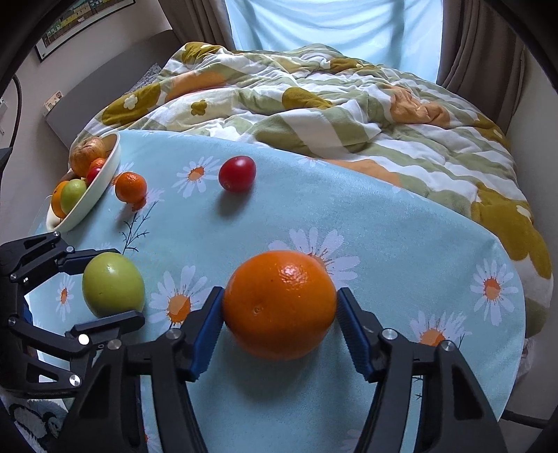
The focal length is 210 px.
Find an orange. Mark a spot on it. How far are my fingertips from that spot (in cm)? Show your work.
Where the fingertips would meet: at (281, 297), depth ≈ 12.9 cm
Orange: at (279, 299), depth ≈ 8.9 cm
Ahead = object depth - fingertip depth = 8.9 - 12.9 = -4.0 cm
Right of the fingertips ≈ -0.1 cm
Down from the fingertips ≈ -1.0 cm
Total distance = sqrt(ahead^2 + right^2 + down^2) = sqrt((-4.0)^2 + (-0.1)^2 + (-1.0)^2) = 4.1 cm
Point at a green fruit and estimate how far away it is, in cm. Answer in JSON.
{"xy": [113, 286], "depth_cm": 10.6}
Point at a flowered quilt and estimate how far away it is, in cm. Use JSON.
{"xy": [388, 124], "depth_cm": 48.1}
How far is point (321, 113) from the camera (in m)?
0.378
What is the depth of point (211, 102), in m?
0.581
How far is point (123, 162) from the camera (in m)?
0.254
